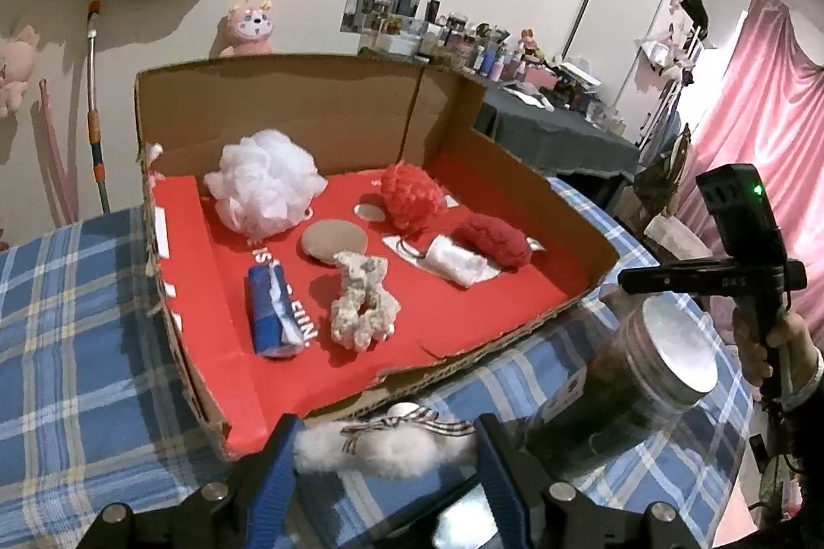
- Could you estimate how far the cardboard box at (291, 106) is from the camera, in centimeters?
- Around 28.2cm.
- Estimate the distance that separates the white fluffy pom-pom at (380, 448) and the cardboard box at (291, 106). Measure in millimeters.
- Roughly 315mm.
